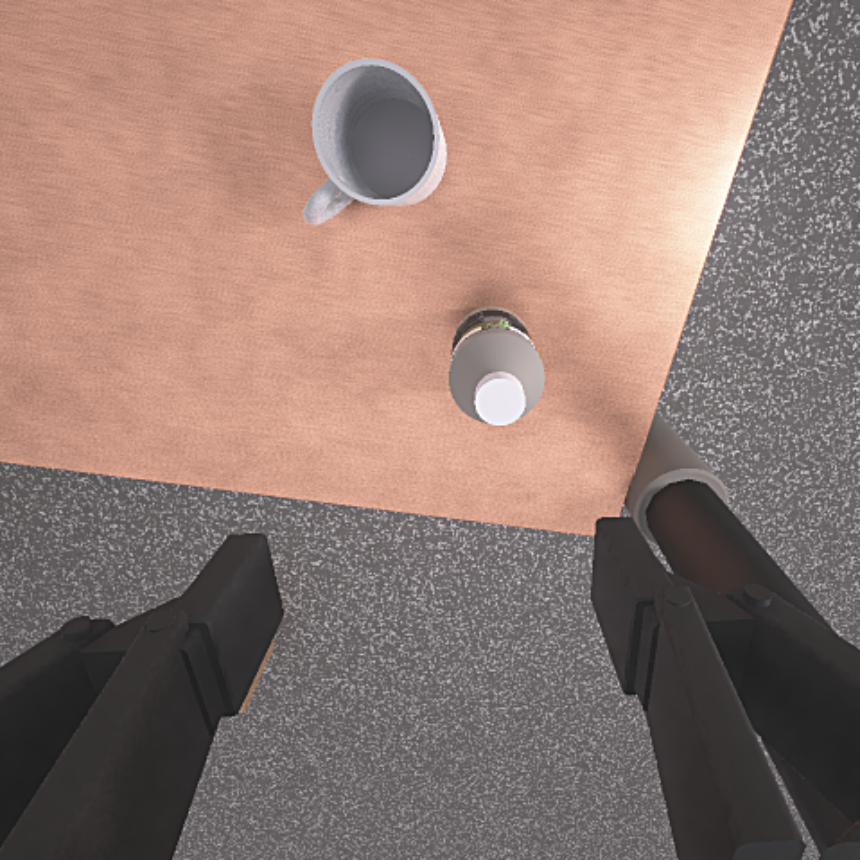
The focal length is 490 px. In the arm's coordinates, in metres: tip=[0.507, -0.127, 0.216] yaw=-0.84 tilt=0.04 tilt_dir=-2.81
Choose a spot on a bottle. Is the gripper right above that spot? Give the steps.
Bottle: at (494, 367)
Where the gripper would land: (459, 317)
Offset right in the picture ~ 0.024 m
Offset up in the picture ~ -0.008 m
Picture right, in the arm's axes = (cos(yaw), sin(yaw)) = (cos(-0.84), sin(-0.84)) = (0.667, -0.745)
Picture up, in the arm's axes = (-sin(yaw), cos(yaw)) = (0.745, 0.667)
Move = offset right * picture right + offset up * picture up = 0.024 * (0.667, -0.745) + (-0.008) * (0.745, 0.667) = (0.010, -0.023) m
New position = tip + move = (0.507, -0.127) + (0.010, -0.023) = (0.517, -0.150) m
Length of the move = sqrt(0.010**2 + (-0.023)**2) = 0.025 m
Lined up (within 0.02 m)? 0.025 >= 0.02, so no
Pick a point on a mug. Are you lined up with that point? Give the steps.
Mug: at (374, 139)
Where the gripper would land: (459, 317)
Offset right in the picture ~ -0.054 m
Offset up in the picture ~ 0.129 m
Picture right, in the arm's axes = (cos(yaw), sin(yaw)) = (cos(-0.84), sin(-0.84)) = (0.667, -0.745)
Picture up, in the arm's axes = (-sin(yaw), cos(yaw)) = (0.745, 0.667)
Move = offset right * picture right + offset up * picture up = -0.054 * (0.667, -0.745) + 0.129 * (0.745, 0.667) = (0.060, 0.126) m
New position = tip + move = (0.507, -0.127) + (0.060, 0.126) = (0.567, -0.001) m
Length of the move = sqrt(0.060**2 + 0.126**2) = 0.140 m
Lined up (within 0.02 m)? 0.140 >= 0.02, so no
